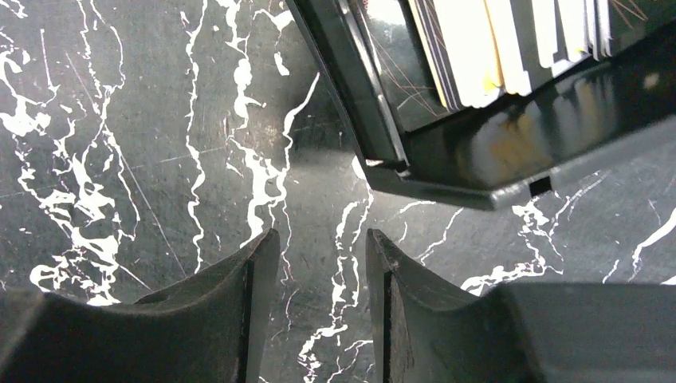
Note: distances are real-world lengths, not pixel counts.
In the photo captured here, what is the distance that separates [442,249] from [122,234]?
203 millimetres

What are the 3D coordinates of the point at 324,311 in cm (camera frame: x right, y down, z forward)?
(-1.0, 8.4, 24.8)

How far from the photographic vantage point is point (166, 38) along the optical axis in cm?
16.2

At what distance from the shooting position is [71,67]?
0.550 feet

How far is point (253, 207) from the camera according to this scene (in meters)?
0.207

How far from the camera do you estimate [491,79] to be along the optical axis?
0.150 meters

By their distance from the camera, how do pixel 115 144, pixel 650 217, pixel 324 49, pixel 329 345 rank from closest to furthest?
pixel 324 49 < pixel 115 144 < pixel 650 217 < pixel 329 345

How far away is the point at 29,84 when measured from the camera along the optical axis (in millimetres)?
171

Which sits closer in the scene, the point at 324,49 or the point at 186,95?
the point at 324,49

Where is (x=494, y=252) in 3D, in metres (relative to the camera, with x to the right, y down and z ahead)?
(0.102, 0.038, 0.225)

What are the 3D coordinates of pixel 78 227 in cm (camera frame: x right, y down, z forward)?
(-16.1, 2.0, 21.2)

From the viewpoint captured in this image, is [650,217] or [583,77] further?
[650,217]

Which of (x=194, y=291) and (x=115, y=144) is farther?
(x=115, y=144)

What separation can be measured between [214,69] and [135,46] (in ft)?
0.123

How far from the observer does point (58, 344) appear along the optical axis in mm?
36

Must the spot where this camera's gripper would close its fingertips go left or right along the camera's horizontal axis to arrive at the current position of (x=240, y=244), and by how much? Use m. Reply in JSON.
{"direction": "left", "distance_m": 0.055}

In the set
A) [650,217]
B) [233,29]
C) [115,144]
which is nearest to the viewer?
[233,29]

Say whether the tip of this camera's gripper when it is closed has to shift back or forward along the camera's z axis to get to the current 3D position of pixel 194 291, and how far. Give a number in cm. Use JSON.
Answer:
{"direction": "back", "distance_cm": 7.0}

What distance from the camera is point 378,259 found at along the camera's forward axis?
10.7 centimetres

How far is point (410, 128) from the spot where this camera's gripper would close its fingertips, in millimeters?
74

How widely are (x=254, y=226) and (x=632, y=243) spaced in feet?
0.801

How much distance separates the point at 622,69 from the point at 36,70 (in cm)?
26.3

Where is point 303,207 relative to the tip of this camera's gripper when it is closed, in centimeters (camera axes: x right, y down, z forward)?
(-1.3, -1.0, 5.8)

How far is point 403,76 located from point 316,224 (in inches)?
3.92

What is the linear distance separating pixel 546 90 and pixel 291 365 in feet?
0.841

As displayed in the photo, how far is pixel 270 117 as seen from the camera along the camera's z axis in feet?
0.594

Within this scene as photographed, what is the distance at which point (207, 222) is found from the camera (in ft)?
0.693
